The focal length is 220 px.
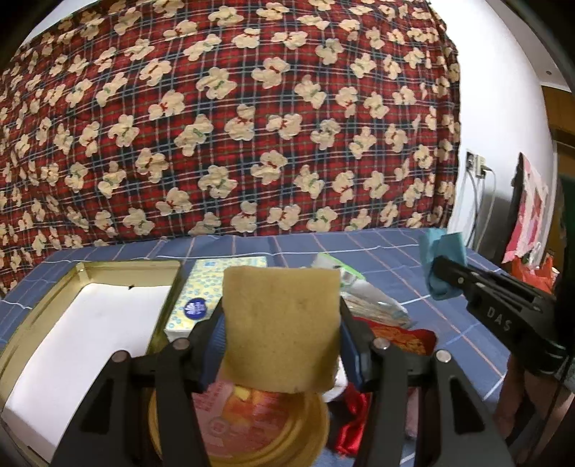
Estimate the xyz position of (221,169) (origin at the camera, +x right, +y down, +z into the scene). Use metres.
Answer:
(-0.119, -0.154, 0.411)

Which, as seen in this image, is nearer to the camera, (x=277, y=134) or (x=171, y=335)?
(x=171, y=335)

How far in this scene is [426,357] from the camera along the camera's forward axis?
67 millimetres

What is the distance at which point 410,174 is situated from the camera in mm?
528

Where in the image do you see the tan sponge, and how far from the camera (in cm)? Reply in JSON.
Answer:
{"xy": [282, 329], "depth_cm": 9.5}

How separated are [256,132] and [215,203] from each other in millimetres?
170

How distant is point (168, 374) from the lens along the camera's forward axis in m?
0.06

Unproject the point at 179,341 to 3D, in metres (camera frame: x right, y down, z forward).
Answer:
(-0.041, 0.038, 0.075)

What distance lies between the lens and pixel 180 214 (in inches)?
17.01

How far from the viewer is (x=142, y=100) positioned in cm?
29.9

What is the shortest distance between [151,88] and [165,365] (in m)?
0.47

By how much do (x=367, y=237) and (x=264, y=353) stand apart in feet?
1.53

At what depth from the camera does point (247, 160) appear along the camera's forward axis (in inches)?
16.47

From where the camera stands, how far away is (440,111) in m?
0.45

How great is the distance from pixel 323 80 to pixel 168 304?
0.51 meters

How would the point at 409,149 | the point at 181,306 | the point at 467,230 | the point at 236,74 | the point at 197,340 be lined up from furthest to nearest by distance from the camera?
the point at 467,230 → the point at 409,149 → the point at 236,74 → the point at 181,306 → the point at 197,340

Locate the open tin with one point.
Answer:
[54, 316]

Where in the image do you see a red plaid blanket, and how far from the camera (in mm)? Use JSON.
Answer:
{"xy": [230, 119], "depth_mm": 369}

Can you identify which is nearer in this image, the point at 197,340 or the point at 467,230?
the point at 197,340

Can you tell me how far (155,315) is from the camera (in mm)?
226
